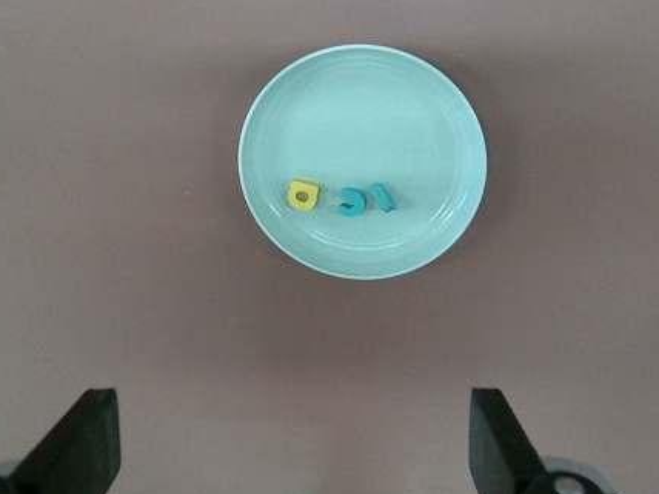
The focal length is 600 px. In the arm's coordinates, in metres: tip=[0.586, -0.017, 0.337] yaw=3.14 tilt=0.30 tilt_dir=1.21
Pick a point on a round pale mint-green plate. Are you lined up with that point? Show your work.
Round pale mint-green plate: at (357, 116)
Where the gripper would land: (365, 101)
Error right in the picture ≈ -0.006 m
Error up in the picture ≈ -0.012 m
Picture right, in the arm's axes = (cos(yaw), sin(yaw)) = (cos(3.14), sin(3.14)) = (-1.000, 0.002)
Picture up, in the arm's axes = (-sin(yaw), cos(yaw)) = (-0.002, -1.000)
Move = error right × picture right + error up × picture up = -0.006 × (-1.000, 0.002) + (-0.012) × (-0.002, -1.000) = (0.006, 0.012) m
New position = tip + move = (0.586, -0.017) + (0.006, 0.012) = (0.592, -0.005) m
Length of the move = √(0.006² + 0.012²) = 0.013 m
Lined up (within 0.02 m)? 0.013 < 0.02, so yes
